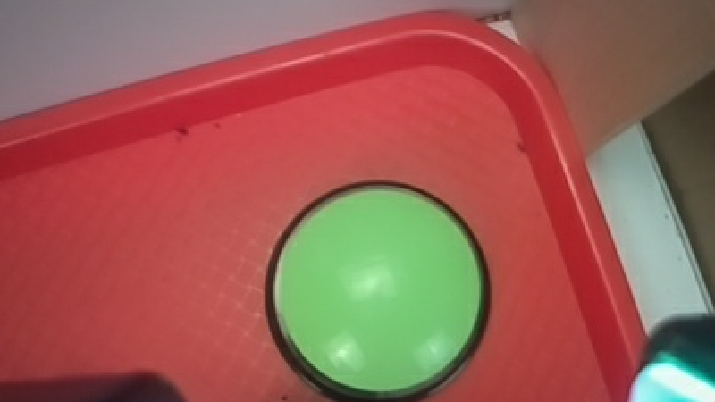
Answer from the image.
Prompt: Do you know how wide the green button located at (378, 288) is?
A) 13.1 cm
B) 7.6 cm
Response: B

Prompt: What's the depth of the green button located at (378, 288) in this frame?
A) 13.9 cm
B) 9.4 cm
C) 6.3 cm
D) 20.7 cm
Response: D

